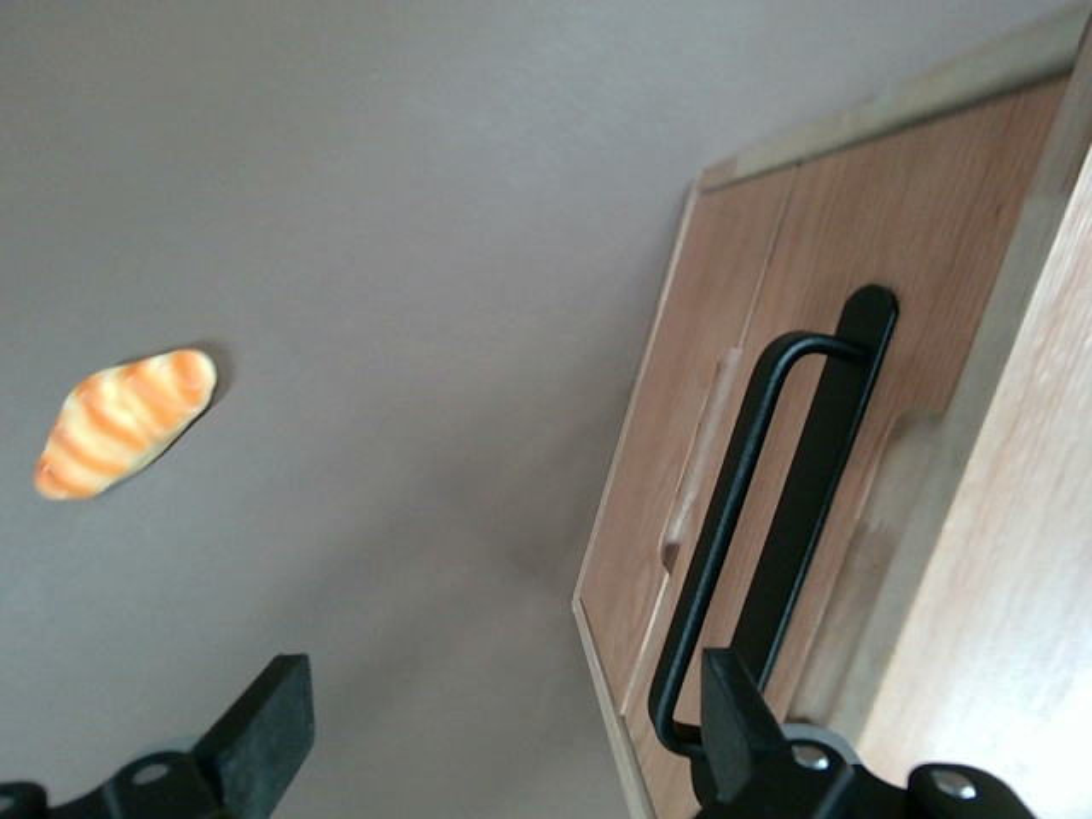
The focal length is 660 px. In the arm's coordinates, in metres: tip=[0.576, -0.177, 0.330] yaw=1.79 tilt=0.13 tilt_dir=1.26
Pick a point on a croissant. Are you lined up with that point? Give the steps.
Croissant: at (127, 424)
Where the gripper would land: (481, 389)
Offset right in the image ≈ -0.232 m
Offset up in the image ≈ -0.011 m
Image right, in the arm's axes = (cos(yaw), sin(yaw)) = (cos(1.79), sin(1.79)) = (-0.217, 0.976)
Image up, in the arm's axes = (-sin(yaw), cos(yaw)) = (-0.976, -0.217)
Move = offset right * image right + offset up * image up = -0.232 * (-0.217, 0.976) + (-0.011) * (-0.976, -0.217) = (0.061, -0.224) m
Goal = tip + move = (0.576, -0.177) + (0.061, -0.224) = (0.637, -0.401) m
Length of the move = sqrt(0.061^2 + (-0.224)^2) = 0.232 m
Lined up (within 0.02 m)? 0.232 >= 0.02, so no
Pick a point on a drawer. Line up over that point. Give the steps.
Drawer: at (819, 307)
Where the gripper would land: (481, 389)
Offset right in the image ≈ 0.128 m
Offset up in the image ≈ 0.071 m
Image right, in the arm's axes = (cos(yaw), sin(yaw)) = (cos(1.79), sin(1.79)) = (-0.217, 0.976)
Image up, in the arm's axes = (-sin(yaw), cos(yaw)) = (-0.976, -0.217)
Move = offset right * image right + offset up * image up = 0.128 * (-0.217, 0.976) + 0.071 * (-0.976, -0.217) = (-0.097, 0.110) m
Goal = tip + move = (0.576, -0.177) + (-0.097, 0.110) = (0.479, -0.067) m
Length of the move = sqrt((-0.097)^2 + 0.110^2) = 0.147 m
Lined up before the move (within 0.02 m)? 0.147 >= 0.02, so no
